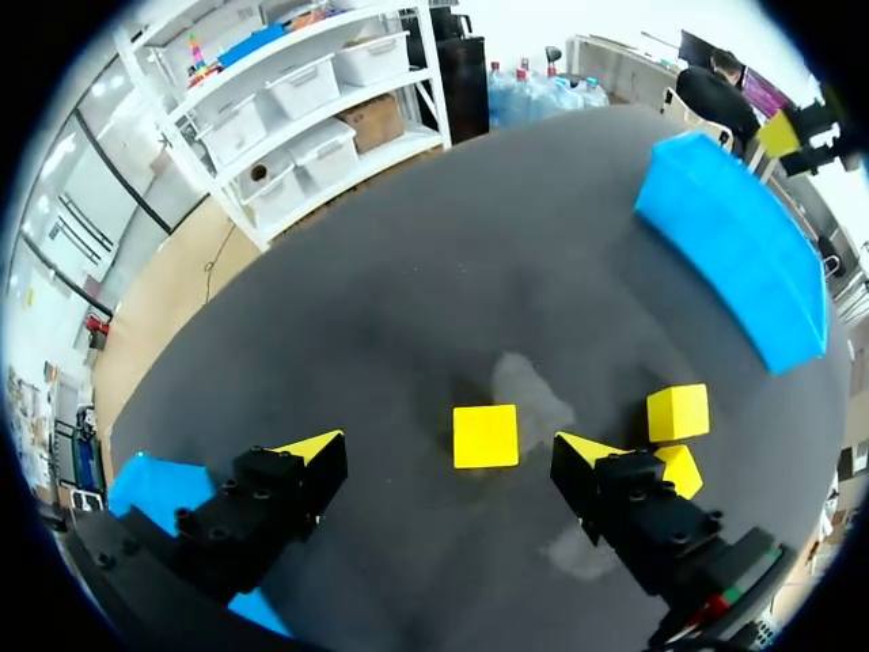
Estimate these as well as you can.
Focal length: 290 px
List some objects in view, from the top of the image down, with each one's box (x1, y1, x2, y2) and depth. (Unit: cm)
large plastic water bottle: [504, 68, 535, 126]; 115.2 cm
cardboard box: [338, 94, 405, 153]; 113.0 cm
white plastic storage bin: [288, 118, 360, 189]; 101.9 cm
white metal shelf: [258, 124, 443, 242]; 126.3 cm
white plastic storage bin: [239, 155, 306, 228]; 98.1 cm
yellow cube: [646, 383, 710, 443]; 11.6 cm
yellow cube: [454, 405, 519, 469]; 13.0 cm
yellow cube: [557, 432, 627, 467]; 8.9 cm

